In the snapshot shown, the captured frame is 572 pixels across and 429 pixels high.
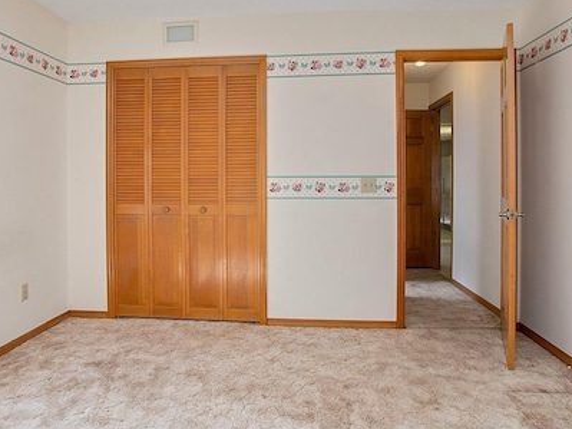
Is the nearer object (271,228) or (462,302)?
(271,228)

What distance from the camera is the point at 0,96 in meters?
2.51

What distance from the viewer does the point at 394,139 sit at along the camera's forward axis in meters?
3.12

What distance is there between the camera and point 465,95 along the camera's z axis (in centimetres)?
418

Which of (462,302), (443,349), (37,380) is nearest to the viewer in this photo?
(37,380)

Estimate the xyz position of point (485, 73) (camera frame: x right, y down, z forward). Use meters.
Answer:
(1.79, -1.28, 3.67)

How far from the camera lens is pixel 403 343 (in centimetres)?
290

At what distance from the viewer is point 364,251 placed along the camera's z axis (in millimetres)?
3194

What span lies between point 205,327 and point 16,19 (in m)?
2.56

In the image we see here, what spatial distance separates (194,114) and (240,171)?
23.3 inches

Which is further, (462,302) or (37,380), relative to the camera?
(462,302)

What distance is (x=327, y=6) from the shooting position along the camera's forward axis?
2.95 meters

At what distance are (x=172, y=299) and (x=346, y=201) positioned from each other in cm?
160

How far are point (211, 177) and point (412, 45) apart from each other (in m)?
1.85

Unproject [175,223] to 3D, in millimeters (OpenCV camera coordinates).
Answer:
(-900, 62, 3287)

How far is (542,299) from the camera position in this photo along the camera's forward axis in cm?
288

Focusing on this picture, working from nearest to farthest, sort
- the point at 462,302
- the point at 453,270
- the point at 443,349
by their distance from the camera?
1. the point at 443,349
2. the point at 462,302
3. the point at 453,270

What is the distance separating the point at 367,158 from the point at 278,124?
2.41 ft

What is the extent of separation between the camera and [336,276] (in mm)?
3215

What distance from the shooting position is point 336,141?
3.14 m

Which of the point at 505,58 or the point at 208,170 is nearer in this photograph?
the point at 505,58

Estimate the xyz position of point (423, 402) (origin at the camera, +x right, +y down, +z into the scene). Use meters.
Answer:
(0.69, 0.93, 2.16)

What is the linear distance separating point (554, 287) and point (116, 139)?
333cm
